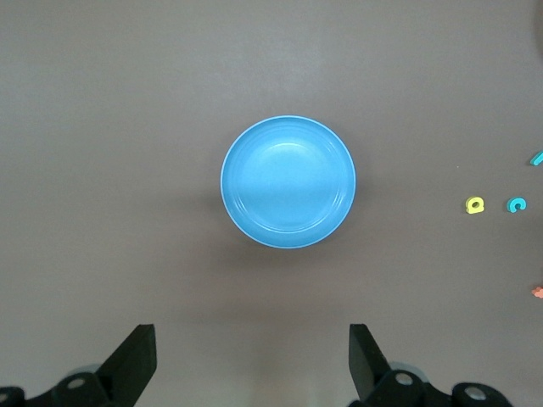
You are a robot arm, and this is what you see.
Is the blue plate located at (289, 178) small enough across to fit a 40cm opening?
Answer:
Yes.
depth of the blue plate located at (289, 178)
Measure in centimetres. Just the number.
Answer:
49.6
